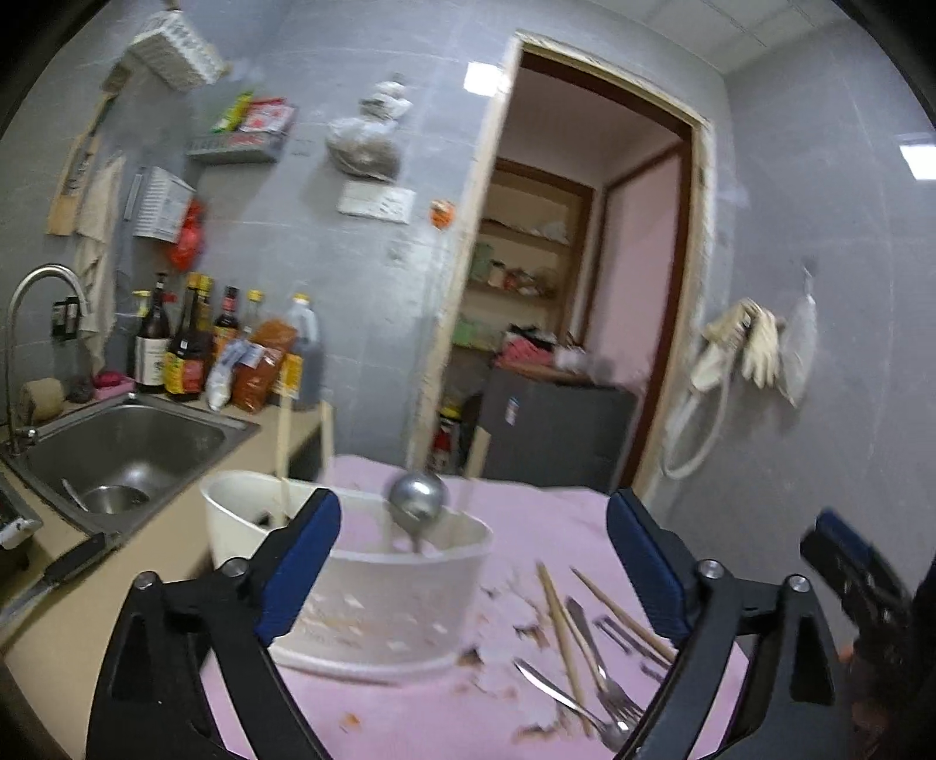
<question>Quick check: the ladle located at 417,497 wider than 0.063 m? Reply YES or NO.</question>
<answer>NO</answer>
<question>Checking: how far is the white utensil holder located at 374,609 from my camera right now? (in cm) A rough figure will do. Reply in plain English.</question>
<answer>The white utensil holder located at 374,609 is at a depth of 18 cm.</answer>
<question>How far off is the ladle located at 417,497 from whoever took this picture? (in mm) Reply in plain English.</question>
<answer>Along the camera's viewing axis, the ladle located at 417,497 is 239 mm out.</answer>
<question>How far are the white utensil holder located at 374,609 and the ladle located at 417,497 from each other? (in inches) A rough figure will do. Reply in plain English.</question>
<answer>In the real scene, the white utensil holder located at 374,609 and the ladle located at 417,497 are separated by 3 in, point to point.</answer>
